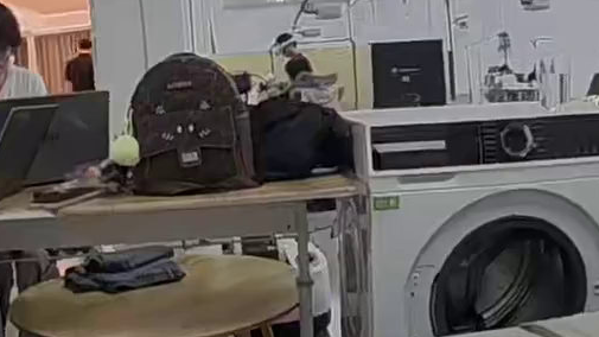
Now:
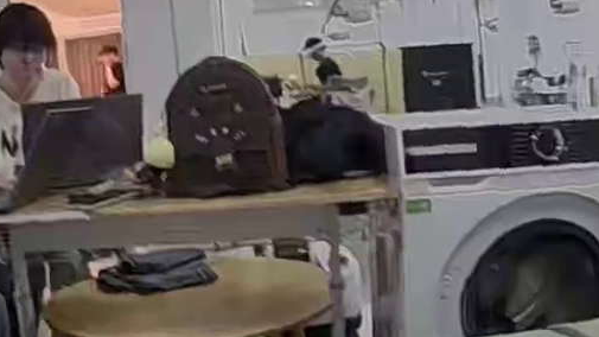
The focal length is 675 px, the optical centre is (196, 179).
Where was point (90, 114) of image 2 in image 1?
[56, 112]
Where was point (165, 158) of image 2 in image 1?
[130, 156]
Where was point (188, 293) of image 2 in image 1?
[155, 292]
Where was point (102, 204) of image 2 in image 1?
[67, 203]
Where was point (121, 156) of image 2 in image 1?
[87, 153]
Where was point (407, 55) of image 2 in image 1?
[377, 51]
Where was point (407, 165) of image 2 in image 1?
[375, 162]
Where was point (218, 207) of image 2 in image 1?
[185, 204]
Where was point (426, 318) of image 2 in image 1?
[395, 315]
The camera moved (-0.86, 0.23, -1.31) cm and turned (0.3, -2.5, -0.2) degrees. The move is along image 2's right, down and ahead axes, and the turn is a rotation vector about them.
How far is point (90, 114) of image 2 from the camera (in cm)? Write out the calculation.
Same point in image 1: (56, 112)
Lens distortion: small
Corrected for the turn = (56, 112) rotated by (-0.3, 2.5, 0.2) degrees = (87, 116)
Shift in x = 87 − 90 = -3 px, too small to triangulate
Estimated depth ≈ 153.7 cm
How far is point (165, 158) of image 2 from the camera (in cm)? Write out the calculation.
Same point in image 1: (130, 156)
Lens distortion: small
Corrected for the turn = (130, 156) rotated by (-0.3, 2.5, 0.2) degrees = (160, 159)
Shift in x = 160 − 165 = -5 px, too small to triangulate
Estimated depth ≈ 129.3 cm
